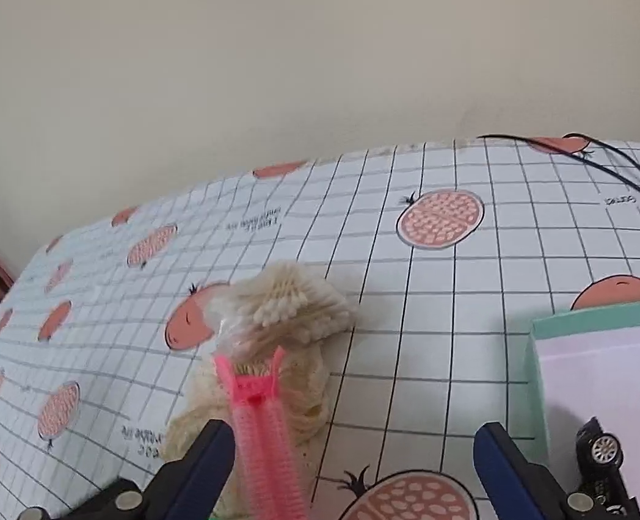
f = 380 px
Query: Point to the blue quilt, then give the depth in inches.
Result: I can't find the blue quilt in this picture.
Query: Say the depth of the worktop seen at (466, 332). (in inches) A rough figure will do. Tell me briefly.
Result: The depth of the worktop seen at (466, 332) is 7 inches.
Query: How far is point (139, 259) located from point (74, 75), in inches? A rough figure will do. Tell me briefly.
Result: Point (74, 75) lies at a distance from point (139, 259) of about 12 inches.
